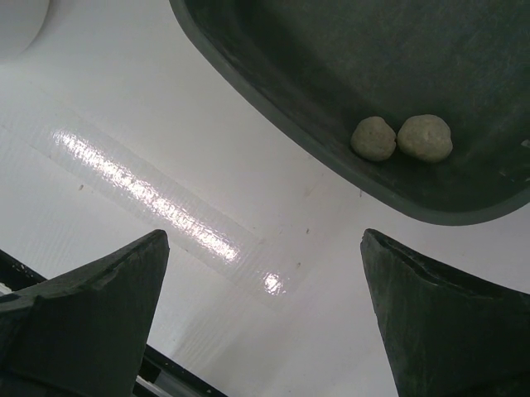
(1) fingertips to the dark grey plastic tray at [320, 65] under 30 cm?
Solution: yes
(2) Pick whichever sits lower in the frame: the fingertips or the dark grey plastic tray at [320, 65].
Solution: the fingertips
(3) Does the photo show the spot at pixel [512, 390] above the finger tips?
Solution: no
